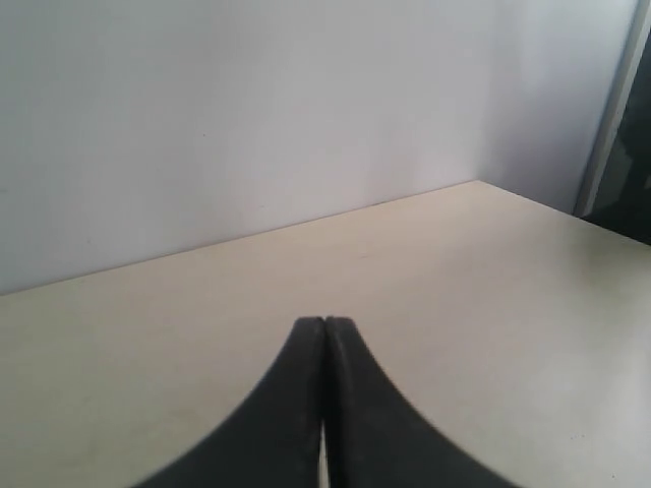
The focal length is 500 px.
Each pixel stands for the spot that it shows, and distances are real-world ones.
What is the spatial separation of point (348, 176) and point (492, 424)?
1.582ft

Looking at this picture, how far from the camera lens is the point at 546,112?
3.757 feet

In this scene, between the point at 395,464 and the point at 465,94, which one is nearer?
the point at 395,464

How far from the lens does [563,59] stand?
1.096m

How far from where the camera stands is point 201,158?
2.218ft

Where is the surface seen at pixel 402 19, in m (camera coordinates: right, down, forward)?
(0.122, -0.312, 0.779)

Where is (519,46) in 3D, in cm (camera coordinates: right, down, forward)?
(38.0, -34.0, 98.1)

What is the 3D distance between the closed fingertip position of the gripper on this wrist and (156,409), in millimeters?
386

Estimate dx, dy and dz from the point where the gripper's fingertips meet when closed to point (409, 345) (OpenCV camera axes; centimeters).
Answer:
(9.3, 10.4, 43.3)

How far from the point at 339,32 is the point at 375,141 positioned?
0.663 feet

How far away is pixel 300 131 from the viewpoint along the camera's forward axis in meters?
0.754

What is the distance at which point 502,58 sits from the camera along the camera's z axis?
0.966 m

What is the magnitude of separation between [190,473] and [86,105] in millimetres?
590

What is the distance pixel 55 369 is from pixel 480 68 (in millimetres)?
831

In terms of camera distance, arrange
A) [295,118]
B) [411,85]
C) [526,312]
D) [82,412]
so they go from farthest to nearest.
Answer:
[411,85] → [295,118] → [526,312] → [82,412]

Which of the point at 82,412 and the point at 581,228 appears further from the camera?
the point at 581,228

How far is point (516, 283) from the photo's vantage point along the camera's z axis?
2.269 feet

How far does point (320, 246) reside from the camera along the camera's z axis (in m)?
0.755

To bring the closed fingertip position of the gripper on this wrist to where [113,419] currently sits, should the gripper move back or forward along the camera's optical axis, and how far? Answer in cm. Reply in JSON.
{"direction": "forward", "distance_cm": 31.6}

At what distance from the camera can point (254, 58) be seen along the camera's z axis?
662 mm

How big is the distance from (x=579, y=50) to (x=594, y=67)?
10.0 centimetres

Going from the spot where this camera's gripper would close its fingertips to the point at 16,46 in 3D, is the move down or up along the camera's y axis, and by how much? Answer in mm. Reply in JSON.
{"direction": "up", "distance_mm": 208}

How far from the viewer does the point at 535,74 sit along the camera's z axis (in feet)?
3.469

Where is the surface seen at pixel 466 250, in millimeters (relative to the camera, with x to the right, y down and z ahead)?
(220, 45, 772)

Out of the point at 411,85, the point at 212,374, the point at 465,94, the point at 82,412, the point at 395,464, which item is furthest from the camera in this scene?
the point at 465,94

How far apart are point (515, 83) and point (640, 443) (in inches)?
29.72
